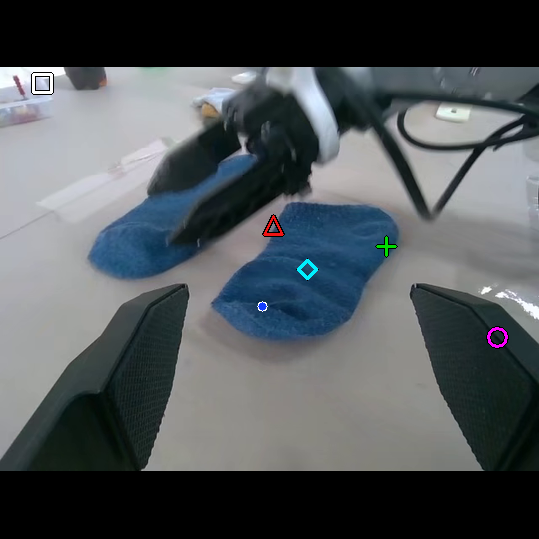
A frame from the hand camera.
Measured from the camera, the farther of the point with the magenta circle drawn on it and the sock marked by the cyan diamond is the sock marked by the cyan diamond.
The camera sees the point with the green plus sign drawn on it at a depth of 25.2 cm.
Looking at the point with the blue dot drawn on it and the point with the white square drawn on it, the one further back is the point with the white square drawn on it.
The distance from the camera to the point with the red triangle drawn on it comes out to 29.9 cm.
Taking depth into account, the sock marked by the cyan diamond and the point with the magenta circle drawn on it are 15.8 cm apart.
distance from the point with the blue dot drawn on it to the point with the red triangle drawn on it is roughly 12.6 cm
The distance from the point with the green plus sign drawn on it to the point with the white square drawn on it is 56.6 cm.
